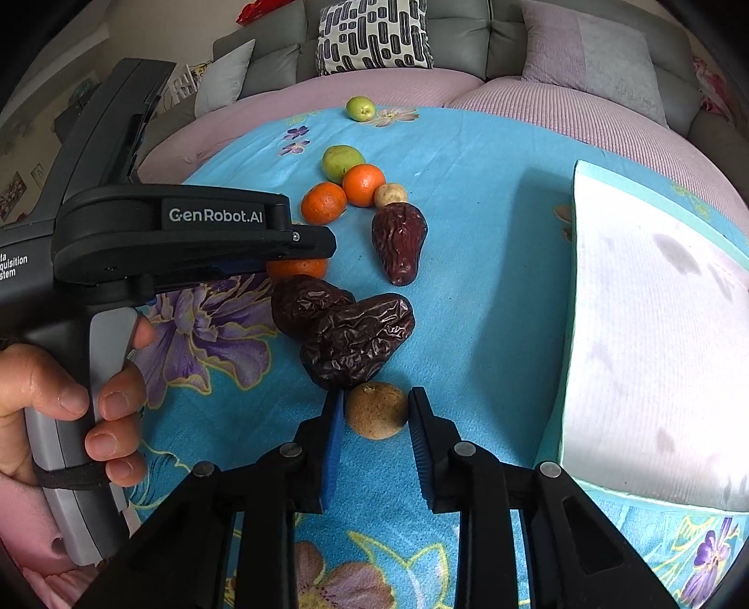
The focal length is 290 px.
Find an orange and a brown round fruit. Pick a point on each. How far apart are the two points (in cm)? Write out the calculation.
Orange: pixel (363, 178), depth ≈ 20.0 cm
Brown round fruit: pixel (375, 406), depth ≈ 11.0 cm
Offset in the image plane ≈ 14.3 cm
Depth offset = 20.0 − 11.0 = 9.0 cm
Distance = √(offset in the image plane² + depth offset²) = √(14.3² + 9.0²) = 16.9 cm
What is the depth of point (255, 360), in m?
0.15
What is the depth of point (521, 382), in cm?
11.9
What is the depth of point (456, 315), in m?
0.14
